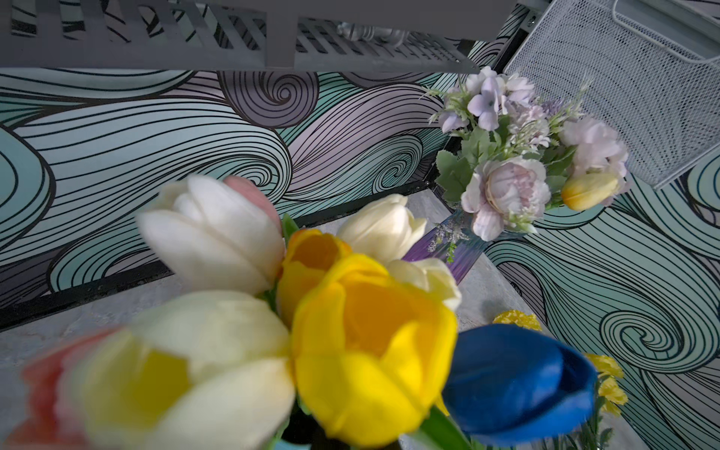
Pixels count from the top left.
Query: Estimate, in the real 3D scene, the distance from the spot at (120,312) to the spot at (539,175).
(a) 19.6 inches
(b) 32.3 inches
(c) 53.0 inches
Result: (a)
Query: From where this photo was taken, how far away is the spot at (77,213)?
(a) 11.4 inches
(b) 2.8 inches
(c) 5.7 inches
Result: (a)
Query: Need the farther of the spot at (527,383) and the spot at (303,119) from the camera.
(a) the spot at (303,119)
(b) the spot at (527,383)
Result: (a)
